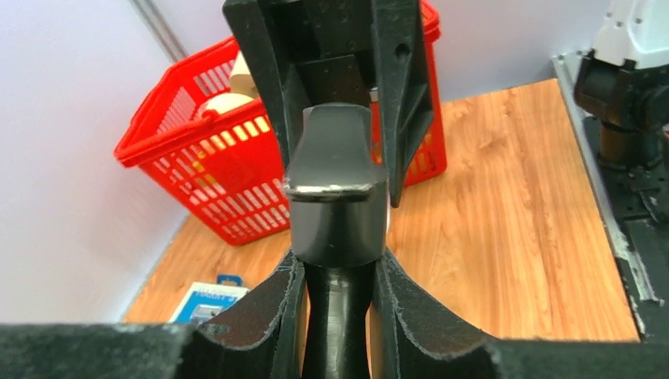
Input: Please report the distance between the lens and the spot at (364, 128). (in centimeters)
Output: About 13 cm.
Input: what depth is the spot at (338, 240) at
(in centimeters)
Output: The depth is 11 cm.
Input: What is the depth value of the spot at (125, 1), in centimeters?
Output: 81 cm or so.
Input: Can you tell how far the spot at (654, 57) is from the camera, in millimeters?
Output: Maybe 387 mm.
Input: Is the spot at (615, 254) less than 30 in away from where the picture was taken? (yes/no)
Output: Yes.
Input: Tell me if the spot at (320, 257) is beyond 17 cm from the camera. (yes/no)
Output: No.
